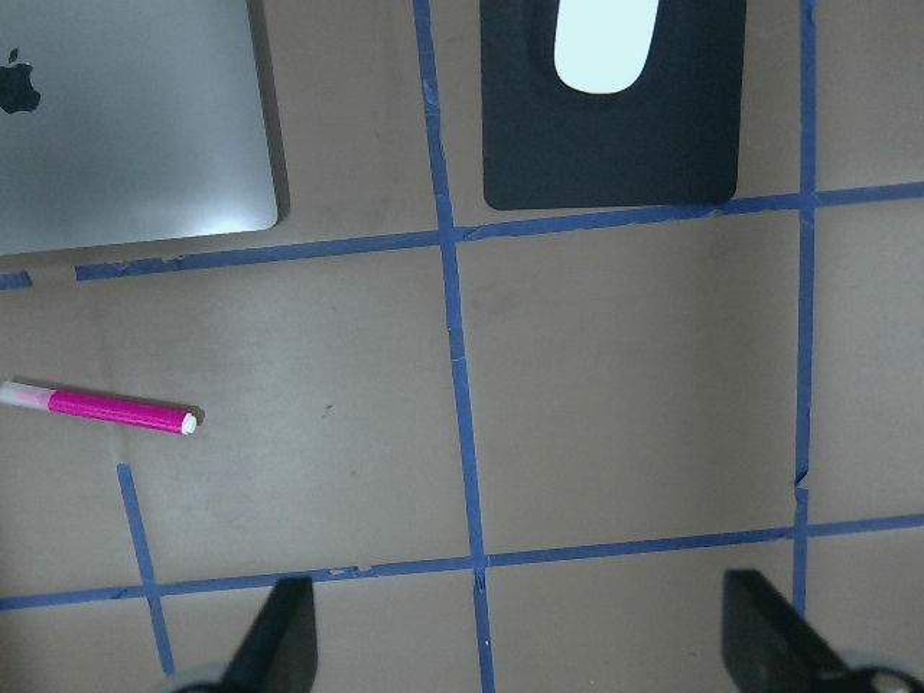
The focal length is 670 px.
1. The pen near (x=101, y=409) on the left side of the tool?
Yes.
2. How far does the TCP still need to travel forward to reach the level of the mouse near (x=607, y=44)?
About 275 millimetres.
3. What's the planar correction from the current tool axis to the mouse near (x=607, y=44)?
75 millimetres to the right; 222 millimetres up.
